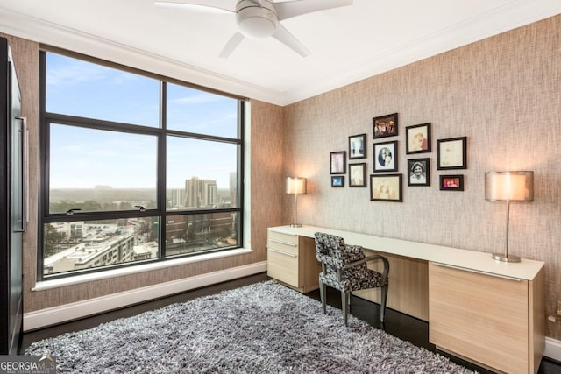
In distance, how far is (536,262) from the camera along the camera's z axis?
2070 mm

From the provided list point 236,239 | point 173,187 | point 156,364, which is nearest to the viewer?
point 156,364

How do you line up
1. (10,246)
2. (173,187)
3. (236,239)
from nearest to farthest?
(10,246) < (173,187) < (236,239)

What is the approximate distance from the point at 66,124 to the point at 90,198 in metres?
0.78

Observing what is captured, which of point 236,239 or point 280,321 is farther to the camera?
point 236,239

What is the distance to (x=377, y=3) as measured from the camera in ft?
7.29

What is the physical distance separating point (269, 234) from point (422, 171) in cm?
203

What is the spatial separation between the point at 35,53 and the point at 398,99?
356 centimetres

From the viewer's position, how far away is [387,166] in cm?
308

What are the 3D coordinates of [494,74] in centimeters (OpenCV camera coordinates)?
(182, -95, 233)

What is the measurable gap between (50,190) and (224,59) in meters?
2.29

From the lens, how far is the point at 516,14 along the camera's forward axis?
7.23ft

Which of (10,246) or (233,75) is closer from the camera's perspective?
(10,246)

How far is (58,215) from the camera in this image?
2729 millimetres

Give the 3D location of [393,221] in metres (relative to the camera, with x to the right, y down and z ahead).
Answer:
(1.24, 0.38, 3.03)

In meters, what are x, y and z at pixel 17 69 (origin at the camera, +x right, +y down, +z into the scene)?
(-2.31, -1.03, 2.40)

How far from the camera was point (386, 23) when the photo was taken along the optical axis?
2.47 metres

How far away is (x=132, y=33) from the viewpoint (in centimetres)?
268

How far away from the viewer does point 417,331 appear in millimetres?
2500

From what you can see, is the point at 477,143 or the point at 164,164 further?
the point at 164,164

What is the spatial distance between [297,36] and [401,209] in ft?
6.85

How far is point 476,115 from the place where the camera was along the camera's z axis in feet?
7.99

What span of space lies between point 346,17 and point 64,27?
2.61 meters
